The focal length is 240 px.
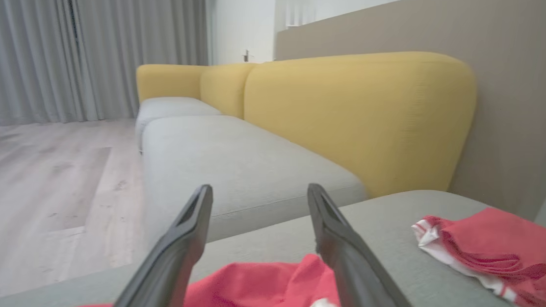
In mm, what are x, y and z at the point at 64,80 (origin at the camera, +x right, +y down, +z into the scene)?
(-2404, -854, 2615)

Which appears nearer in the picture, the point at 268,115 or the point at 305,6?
the point at 268,115

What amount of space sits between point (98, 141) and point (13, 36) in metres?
1.661

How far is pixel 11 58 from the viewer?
7.755ft

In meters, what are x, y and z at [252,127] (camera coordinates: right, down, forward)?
(-0.100, -0.121, 1.150)

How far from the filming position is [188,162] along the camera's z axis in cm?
65.1

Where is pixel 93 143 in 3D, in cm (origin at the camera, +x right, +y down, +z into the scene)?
(-153.4, -9.0, 195.1)

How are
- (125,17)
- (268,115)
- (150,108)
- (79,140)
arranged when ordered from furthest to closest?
(125,17) → (79,140) → (150,108) → (268,115)

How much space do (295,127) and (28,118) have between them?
3.278 meters

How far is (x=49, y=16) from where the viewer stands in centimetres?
242.9

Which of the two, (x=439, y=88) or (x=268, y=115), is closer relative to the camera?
(x=439, y=88)

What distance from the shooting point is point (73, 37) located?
2.595 meters

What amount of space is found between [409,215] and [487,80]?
0.586 metres

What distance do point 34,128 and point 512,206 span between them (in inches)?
145.16

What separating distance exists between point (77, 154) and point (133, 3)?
210.1cm

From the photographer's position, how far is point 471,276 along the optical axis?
0.906 ft

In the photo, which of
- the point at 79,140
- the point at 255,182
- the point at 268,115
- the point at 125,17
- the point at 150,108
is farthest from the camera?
the point at 125,17

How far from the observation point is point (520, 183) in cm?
68.3

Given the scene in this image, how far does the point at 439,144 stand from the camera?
681 millimetres

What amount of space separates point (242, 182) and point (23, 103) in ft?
11.205

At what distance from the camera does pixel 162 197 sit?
51.7cm

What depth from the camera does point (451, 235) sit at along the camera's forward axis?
0.285 metres
